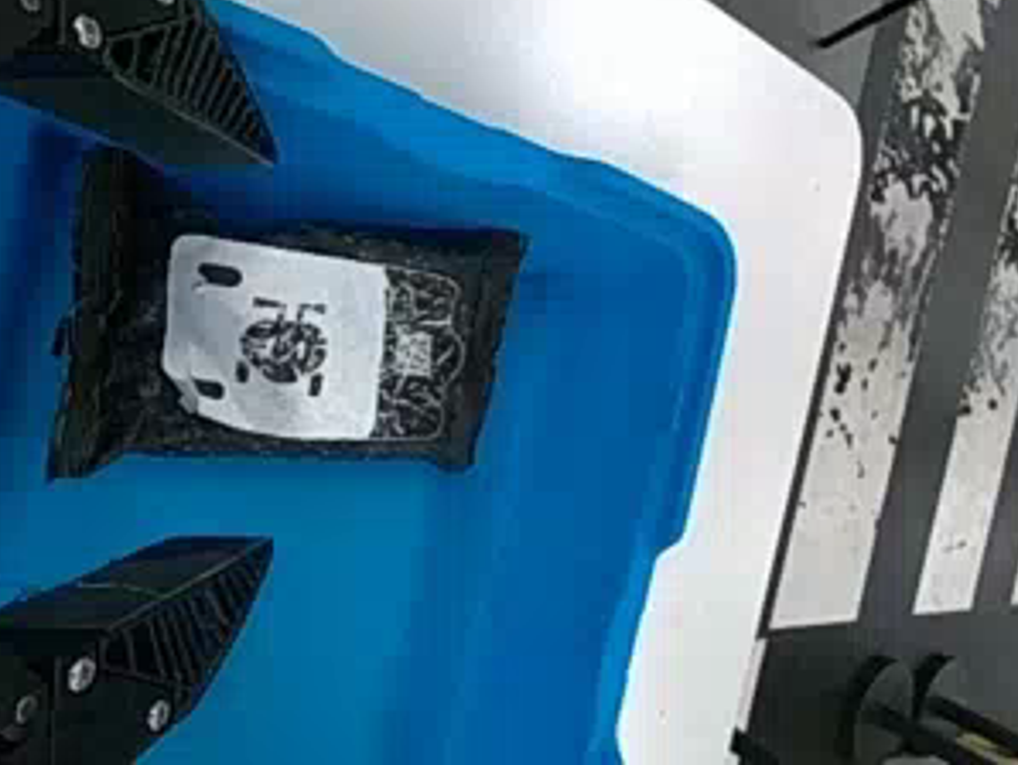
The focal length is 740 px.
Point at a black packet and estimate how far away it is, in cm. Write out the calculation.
Position in the image: (264, 391)
Edges: (73, 311), (492, 373)
Apparent span = √((492 - 73)² + (373 - 311)²) = 424 px
Real span ≈ 12.7 cm
Depth = focal length × real span / apparent span = 740 × 12.7 / 424 = 22.2 cm
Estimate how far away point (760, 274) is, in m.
0.397
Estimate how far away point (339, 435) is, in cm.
22.6
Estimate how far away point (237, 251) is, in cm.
20.1
